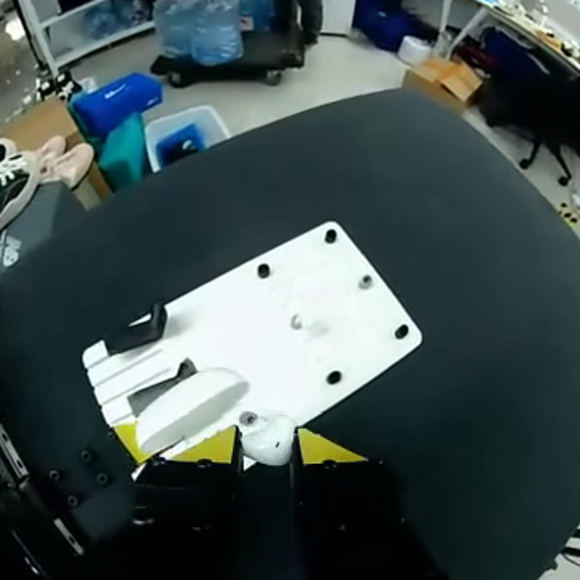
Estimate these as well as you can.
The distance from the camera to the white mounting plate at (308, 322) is 308 millimetres.
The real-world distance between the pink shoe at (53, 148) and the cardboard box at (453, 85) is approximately 1999 millimetres.
